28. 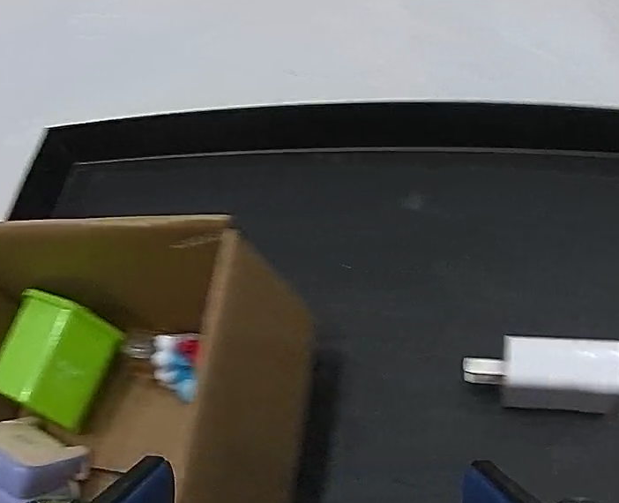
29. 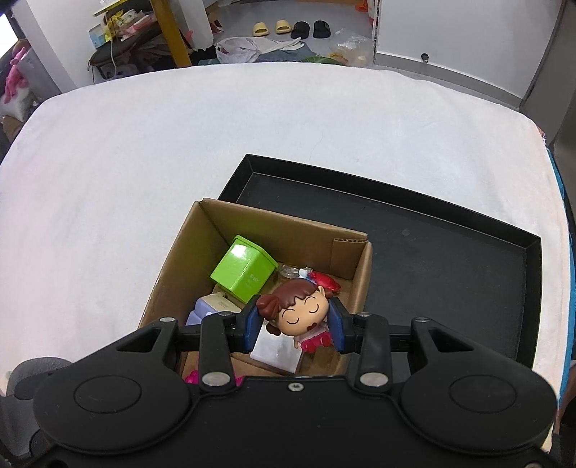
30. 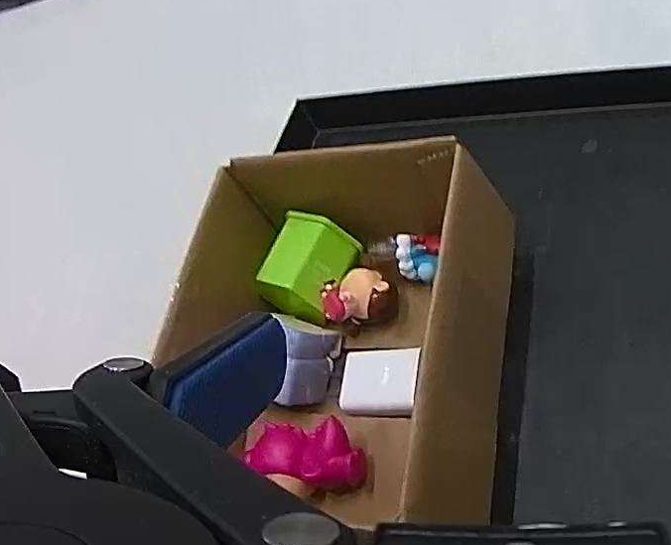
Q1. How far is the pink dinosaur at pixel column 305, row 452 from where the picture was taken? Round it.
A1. Approximately 39 centimeters.

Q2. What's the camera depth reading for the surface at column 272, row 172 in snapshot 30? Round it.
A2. Approximately 44 centimeters.

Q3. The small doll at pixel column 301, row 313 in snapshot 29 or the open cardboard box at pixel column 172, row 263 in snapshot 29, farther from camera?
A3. The open cardboard box.

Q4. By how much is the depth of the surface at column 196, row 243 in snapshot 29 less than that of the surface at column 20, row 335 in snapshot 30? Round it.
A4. 38 centimeters.

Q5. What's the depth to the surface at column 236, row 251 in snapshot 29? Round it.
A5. Approximately 25 centimeters.

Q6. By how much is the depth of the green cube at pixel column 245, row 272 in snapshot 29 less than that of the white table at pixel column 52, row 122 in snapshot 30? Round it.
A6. 52 centimeters.

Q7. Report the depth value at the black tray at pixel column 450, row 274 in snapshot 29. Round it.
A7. Approximately 28 centimeters.

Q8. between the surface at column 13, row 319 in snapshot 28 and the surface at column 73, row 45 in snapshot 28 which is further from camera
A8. The surface at column 73, row 45 in snapshot 28.

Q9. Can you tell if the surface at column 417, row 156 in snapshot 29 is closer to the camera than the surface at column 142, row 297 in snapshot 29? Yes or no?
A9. No.

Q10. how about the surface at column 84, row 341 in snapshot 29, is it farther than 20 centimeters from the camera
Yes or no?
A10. Yes.

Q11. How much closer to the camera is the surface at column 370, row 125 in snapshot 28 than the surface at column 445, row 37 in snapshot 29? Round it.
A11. 58 centimeters.

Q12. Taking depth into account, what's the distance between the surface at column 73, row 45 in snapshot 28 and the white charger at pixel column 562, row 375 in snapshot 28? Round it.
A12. Approximately 41 centimeters.

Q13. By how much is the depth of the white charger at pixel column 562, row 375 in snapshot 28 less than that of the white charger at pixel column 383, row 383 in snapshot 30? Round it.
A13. 17 centimeters.

